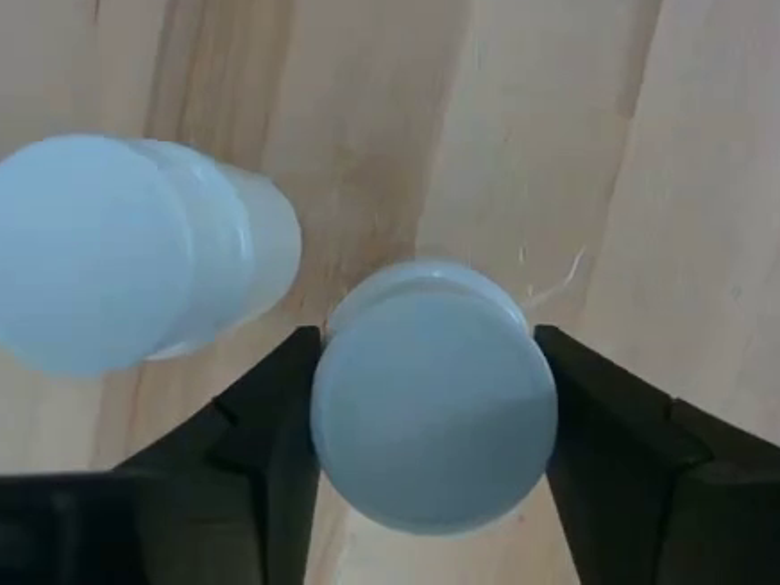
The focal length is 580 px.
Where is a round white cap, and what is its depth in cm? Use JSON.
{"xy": [435, 394], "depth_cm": 8.3}
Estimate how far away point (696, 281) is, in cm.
14.8
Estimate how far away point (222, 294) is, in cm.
9.7
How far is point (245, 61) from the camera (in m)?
0.15
